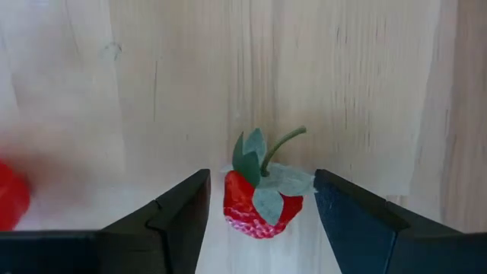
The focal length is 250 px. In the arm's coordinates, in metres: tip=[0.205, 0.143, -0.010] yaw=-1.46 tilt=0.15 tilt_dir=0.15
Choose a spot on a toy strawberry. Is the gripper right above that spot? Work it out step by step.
Toy strawberry: pixel (264, 191)
Where the gripper would land: (268, 182)
Error right in the picture ≈ -0.003 m
Error up in the picture ≈ 0.001 m
Picture right, in the arm's axes = (cos(yaw), sin(yaw)) = (cos(-1.46), sin(-1.46)) = (0.111, -0.994)
Picture up, in the arm's axes = (-sin(yaw), cos(yaw)) = (0.994, 0.111)
Move = error right * picture right + error up * picture up = -0.003 * (0.111, -0.994) + 0.001 * (0.994, 0.111) = (0.001, 0.003) m
Goal = tip + move = (0.205, 0.143) + (0.001, 0.003) = (0.206, 0.146) m
Distance to move = sqrt(0.001^2 + 0.003^2) = 0.003 m
Lined up (within 0.02 m)? 0.003 < 0.02, so yes
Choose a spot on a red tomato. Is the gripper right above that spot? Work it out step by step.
Red tomato: pixel (14, 189)
Where the gripper would land: (268, 182)
Error right in the picture ≈ -0.110 m
Error up in the picture ≈ -0.002 m
Picture right, in the arm's axes = (cos(yaw), sin(yaw)) = (cos(-1.46), sin(-1.46)) = (0.111, -0.994)
Picture up, in the arm's axes = (-sin(yaw), cos(yaw)) = (0.994, 0.111)
Move = error right * picture right + error up * picture up = -0.110 * (0.111, -0.994) + (-0.002) * (0.994, 0.111) = (-0.014, 0.109) m
Goal = tip + move = (0.205, 0.143) + (-0.014, 0.109) = (0.191, 0.252) m
Distance to move = sqrt((-0.014)^2 + 0.109^2) = 0.110 m
Lined up (within 0.02 m)? 0.110 >= 0.02, so no
